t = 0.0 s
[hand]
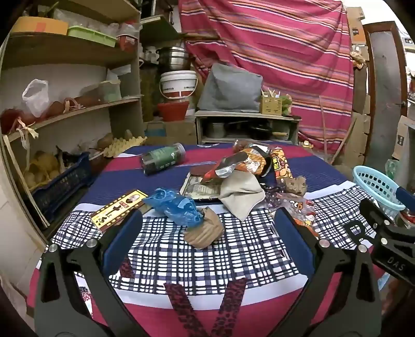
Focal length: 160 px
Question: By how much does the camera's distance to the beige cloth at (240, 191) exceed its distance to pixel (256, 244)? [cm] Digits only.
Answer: 7.6

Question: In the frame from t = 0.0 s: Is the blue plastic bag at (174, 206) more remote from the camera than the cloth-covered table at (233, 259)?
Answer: Yep.

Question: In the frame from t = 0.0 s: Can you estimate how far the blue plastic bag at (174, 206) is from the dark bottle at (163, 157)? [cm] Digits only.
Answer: 22.5

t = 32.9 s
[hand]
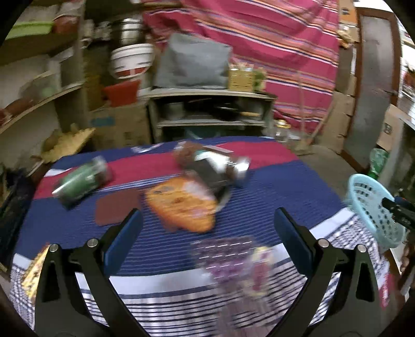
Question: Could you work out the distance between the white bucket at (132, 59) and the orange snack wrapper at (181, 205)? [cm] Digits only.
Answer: 101.2

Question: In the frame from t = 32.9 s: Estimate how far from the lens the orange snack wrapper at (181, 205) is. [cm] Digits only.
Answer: 20.5

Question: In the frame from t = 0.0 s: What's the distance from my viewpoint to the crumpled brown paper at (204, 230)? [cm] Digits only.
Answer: 20.4

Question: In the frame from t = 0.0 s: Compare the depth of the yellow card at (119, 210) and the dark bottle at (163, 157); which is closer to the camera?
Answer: yellow card

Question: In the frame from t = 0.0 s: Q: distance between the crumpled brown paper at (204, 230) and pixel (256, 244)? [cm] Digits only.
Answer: 8.1

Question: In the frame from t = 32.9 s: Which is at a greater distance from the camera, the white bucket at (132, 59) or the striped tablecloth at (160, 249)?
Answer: white bucket

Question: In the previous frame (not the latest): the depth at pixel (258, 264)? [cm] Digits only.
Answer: 17.5

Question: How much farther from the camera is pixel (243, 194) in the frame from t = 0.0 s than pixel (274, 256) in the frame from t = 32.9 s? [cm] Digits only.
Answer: 10.8

